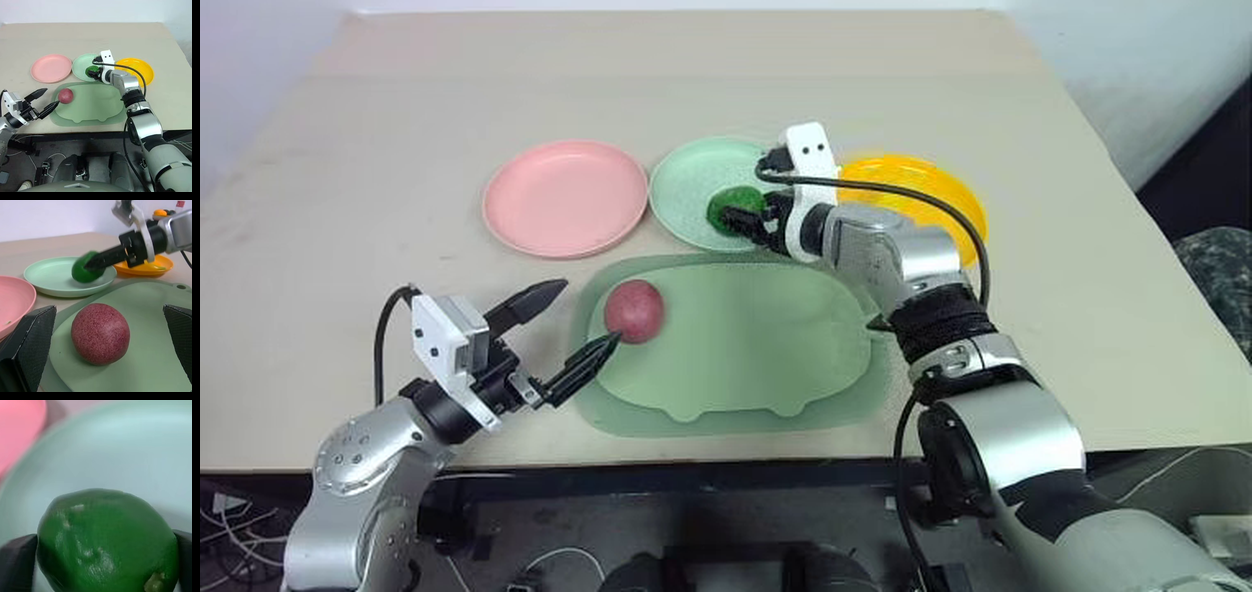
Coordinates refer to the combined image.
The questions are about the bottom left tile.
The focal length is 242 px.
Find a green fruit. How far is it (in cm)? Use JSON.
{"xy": [108, 553], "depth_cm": 8.1}
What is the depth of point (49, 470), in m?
0.19
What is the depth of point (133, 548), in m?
0.08
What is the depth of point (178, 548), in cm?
9.2
